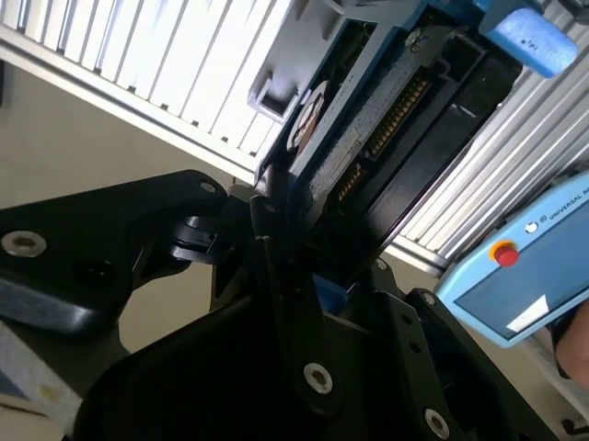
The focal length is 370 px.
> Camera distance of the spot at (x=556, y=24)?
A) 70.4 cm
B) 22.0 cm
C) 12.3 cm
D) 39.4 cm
D
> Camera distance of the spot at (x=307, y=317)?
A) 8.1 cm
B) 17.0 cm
A
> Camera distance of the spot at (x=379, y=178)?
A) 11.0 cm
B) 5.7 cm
A
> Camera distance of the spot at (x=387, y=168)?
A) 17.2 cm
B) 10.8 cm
B
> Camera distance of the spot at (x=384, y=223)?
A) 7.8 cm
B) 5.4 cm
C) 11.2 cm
C
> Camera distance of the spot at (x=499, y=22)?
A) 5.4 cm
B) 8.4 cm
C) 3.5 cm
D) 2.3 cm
B
